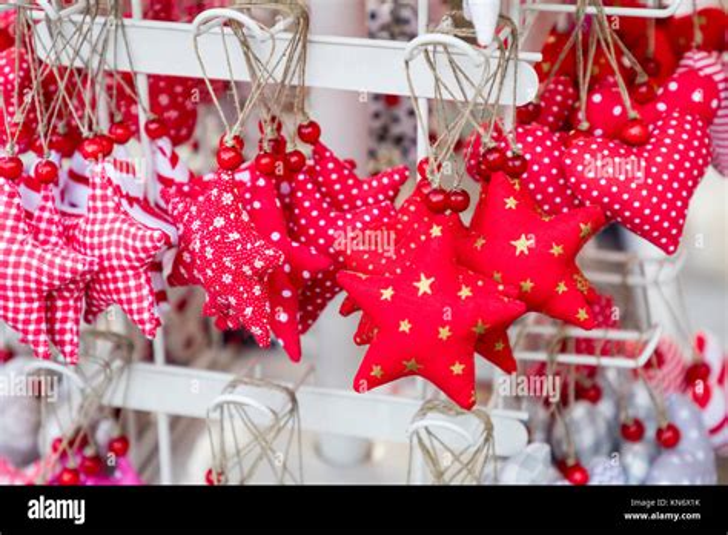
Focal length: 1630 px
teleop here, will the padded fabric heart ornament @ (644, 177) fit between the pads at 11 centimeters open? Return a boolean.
true
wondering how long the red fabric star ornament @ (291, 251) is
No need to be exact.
11 centimeters
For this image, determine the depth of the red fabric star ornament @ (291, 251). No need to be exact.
87 centimeters
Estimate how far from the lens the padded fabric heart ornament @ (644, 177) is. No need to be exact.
86 centimeters
